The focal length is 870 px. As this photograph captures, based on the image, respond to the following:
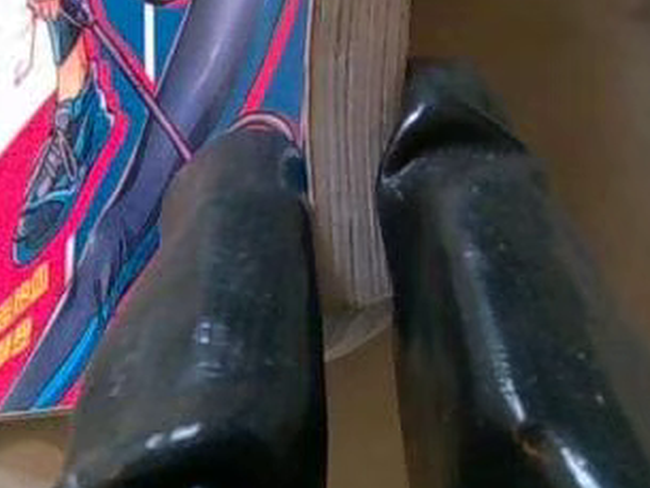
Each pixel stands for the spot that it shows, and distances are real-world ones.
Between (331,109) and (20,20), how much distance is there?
0.362ft

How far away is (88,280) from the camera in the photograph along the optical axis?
140mm

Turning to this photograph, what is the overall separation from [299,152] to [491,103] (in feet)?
0.065

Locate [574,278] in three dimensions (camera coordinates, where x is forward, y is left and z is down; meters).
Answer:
(0.064, -0.019, 0.002)

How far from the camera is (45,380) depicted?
149mm

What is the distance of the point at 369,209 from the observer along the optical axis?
0.265 feet

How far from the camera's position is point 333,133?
8.1 centimetres

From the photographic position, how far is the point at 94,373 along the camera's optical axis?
63mm

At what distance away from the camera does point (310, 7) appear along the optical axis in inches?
3.28

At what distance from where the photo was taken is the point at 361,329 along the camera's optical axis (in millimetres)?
86

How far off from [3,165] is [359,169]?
0.109 metres

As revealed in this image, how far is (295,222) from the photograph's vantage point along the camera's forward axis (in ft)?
0.238

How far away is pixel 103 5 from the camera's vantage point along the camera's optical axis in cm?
14.4

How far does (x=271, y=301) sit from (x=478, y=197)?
0.020 metres

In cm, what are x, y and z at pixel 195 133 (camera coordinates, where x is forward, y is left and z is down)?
(11.6, 1.8, -1.5)

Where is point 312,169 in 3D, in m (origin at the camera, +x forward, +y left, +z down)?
(0.080, 0.001, -0.007)
